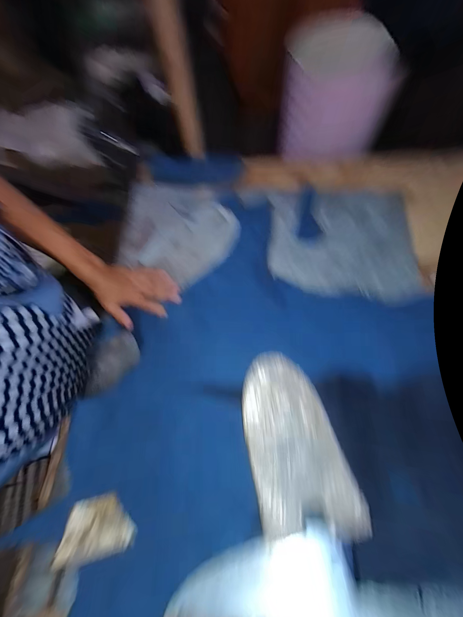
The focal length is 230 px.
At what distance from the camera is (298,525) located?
32.7 centimetres

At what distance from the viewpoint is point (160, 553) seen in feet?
1.080

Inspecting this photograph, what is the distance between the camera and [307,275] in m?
0.476

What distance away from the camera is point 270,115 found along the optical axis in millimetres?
1371

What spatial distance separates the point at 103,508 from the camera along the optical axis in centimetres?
34.5

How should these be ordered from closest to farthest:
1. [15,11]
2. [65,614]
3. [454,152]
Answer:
[65,614], [454,152], [15,11]

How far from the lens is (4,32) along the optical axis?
1.038 meters

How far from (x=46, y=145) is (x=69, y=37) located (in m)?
0.517

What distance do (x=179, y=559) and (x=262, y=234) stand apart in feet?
1.866

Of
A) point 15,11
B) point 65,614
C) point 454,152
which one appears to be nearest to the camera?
point 65,614

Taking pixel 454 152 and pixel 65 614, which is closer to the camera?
pixel 65 614

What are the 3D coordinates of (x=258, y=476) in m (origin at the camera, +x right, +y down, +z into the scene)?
(0.042, 0.260, 0.349)

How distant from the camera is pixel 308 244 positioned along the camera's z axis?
48.8cm

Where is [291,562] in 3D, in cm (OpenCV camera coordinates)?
(8.7, 36.5, 32.4)

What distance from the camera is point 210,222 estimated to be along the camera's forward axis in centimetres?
51.7

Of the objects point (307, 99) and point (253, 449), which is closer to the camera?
point (253, 449)

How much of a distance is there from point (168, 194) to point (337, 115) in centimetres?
50.9

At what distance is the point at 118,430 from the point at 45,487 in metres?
0.121

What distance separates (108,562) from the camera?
0.323m

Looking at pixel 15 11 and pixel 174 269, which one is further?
pixel 15 11

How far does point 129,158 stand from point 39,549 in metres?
1.435

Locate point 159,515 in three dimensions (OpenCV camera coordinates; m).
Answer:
(-0.116, 0.332, 0.361)

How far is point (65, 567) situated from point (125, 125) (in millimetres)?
1683
